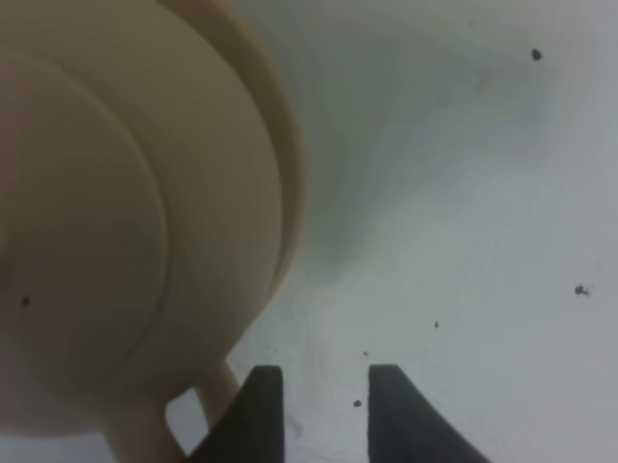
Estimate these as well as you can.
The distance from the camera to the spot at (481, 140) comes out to 6.1 in.
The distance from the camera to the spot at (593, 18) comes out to 5.9 in.
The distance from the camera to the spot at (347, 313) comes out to 6.5 in.
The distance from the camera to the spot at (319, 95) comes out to 6.0 in.
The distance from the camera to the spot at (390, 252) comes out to 6.4 in.
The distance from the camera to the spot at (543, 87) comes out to 6.0 in.
